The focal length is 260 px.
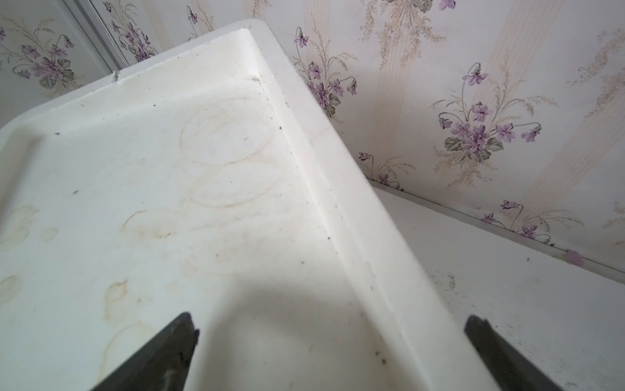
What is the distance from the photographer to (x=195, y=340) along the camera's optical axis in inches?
4.04

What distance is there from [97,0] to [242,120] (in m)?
0.632

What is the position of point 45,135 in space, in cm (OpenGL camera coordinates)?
(-18.6, 3.9, -19.1)

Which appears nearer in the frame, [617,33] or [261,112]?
[261,112]

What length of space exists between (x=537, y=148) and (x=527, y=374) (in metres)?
0.344

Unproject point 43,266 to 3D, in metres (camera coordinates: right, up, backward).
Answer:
(-0.133, -0.032, -0.138)

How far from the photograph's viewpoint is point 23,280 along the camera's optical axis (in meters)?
0.137

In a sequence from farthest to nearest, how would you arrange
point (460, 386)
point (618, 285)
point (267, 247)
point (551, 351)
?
point (618, 285), point (551, 351), point (267, 247), point (460, 386)

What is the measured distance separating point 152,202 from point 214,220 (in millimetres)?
40

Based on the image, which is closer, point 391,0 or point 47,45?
point 391,0

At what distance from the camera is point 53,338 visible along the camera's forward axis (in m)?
0.117

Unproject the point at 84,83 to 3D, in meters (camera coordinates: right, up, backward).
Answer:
(-0.512, 0.238, -0.604)

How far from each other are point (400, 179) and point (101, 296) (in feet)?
1.367

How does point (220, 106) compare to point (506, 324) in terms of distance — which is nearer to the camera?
point (220, 106)

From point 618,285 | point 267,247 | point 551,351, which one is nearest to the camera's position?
point 267,247

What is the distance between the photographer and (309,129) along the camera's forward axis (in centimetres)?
11.7

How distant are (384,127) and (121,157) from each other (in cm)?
33.7

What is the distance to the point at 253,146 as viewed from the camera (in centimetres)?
15.0

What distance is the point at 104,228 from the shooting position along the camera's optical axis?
0.142 meters

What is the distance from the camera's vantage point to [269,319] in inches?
4.22

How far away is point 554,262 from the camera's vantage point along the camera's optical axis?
1.052ft

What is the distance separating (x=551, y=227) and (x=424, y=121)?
0.778ft

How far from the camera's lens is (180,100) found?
7.24 inches
